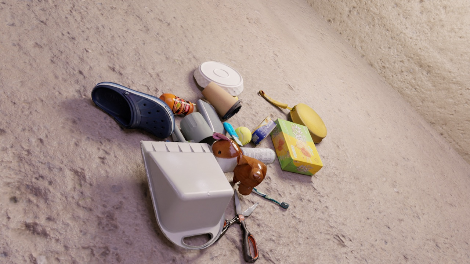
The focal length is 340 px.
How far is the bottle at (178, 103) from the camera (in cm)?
111.8
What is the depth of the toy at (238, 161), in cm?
101.1
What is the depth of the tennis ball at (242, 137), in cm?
117.9
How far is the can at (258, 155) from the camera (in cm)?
115.0
